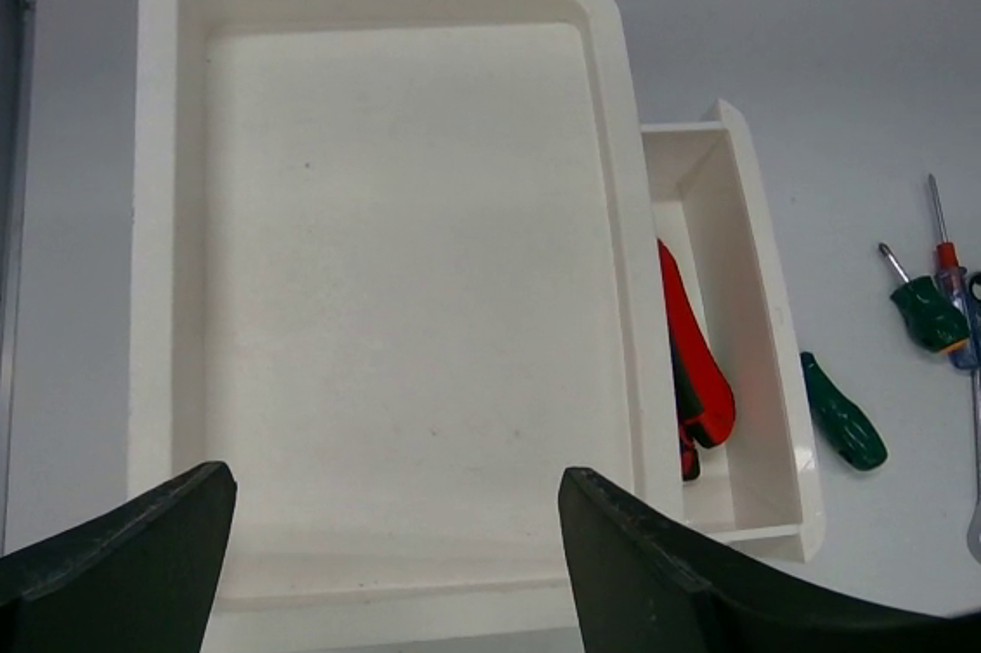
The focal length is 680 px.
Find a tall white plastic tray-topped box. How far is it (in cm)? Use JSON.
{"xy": [397, 312], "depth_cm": 26.6}
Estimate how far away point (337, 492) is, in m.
0.251
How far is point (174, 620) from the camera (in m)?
0.116
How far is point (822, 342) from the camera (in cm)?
52.8
